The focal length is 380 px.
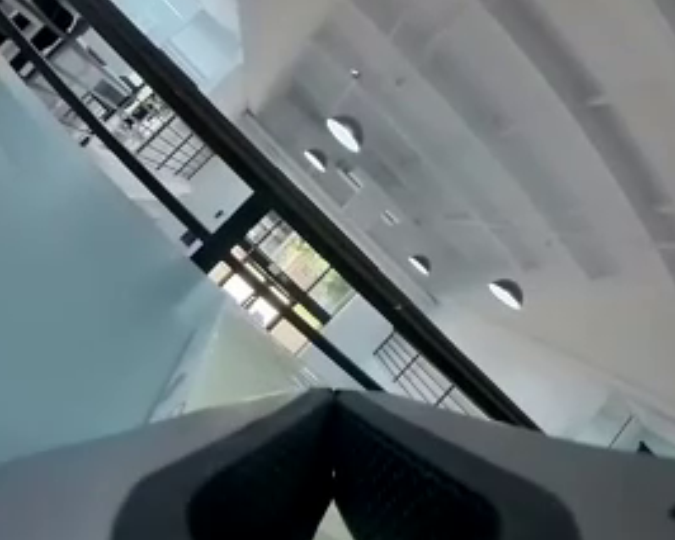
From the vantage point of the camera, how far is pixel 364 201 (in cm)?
741.3

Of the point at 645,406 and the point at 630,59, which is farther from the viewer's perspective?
the point at 645,406

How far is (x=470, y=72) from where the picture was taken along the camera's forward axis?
374.3 cm

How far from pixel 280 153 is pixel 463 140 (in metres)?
3.772

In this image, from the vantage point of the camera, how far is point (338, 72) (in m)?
5.460

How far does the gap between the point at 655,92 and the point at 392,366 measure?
21.356 ft

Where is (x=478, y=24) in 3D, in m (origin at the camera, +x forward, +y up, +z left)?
(3.106, 2.343, -1.385)

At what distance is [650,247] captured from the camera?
3783mm

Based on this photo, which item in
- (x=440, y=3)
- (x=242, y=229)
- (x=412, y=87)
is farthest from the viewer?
(x=412, y=87)

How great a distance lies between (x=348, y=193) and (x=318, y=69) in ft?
8.097

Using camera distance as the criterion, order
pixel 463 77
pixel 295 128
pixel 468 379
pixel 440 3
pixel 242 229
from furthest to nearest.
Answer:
pixel 295 128 → pixel 463 77 → pixel 440 3 → pixel 468 379 → pixel 242 229

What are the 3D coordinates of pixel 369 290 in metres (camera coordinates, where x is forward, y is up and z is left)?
(0.988, -0.053, -0.081)

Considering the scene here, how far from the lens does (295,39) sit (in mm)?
4889

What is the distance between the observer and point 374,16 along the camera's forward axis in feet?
13.045

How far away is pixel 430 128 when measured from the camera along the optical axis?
509.7 centimetres

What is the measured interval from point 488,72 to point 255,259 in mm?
5645

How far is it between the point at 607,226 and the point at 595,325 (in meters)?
1.877

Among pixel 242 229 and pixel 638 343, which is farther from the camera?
pixel 638 343

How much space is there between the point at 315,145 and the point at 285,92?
45.55 inches

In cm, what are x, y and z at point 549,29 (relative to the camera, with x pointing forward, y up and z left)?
(264.1, 201.7, -184.8)

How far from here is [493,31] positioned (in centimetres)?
305.7

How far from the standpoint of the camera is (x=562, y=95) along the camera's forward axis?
3051 mm
